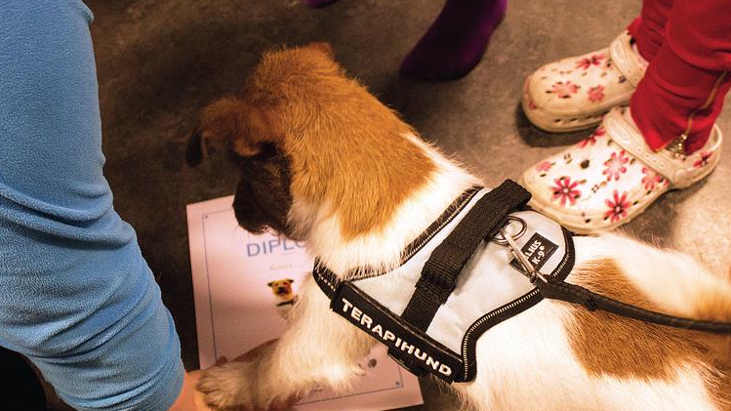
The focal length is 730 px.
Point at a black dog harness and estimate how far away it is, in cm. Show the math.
Location: (454, 282)
Opposite edges: (367, 332), (555, 223)
Apparent size = √((555 - 367)² + (332 - 223)²) = 217 px
Physical size ≈ 15.8 cm
Depth = focal length · physical size / apparent size = 730 · 15.8 / 217 = 53.2 cm
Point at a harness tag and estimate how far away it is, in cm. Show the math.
Location: (395, 334)
Opposite edges: (335, 292), (457, 377)
Apparent size = √((457 - 335)² + (377 - 292)²) = 149 px
Physical size ≈ 11.1 cm
Depth = focal length · physical size / apparent size = 730 · 11.1 / 149 = 54.4 cm
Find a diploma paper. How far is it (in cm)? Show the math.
Location: (263, 314)
Opposite edges: (186, 210), (379, 410)
Apparent size = √((379 - 186)² + (410 - 210)²) = 278 px
Physical size ≈ 30.4 cm
Depth = focal length · physical size / apparent size = 730 · 30.4 / 278 = 79.8 cm
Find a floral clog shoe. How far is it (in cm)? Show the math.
Location: (613, 176)
Opposite edges: (533, 195), (719, 149)
Apparent size = √((719 - 533)² + (195 - 149)²) = 192 px
Physical size ≈ 20.8 cm
Depth = focal length · physical size / apparent size = 730 · 20.8 / 192 = 79.1 cm
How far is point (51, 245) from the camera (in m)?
0.42
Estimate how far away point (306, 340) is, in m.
0.61
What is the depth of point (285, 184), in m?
0.54
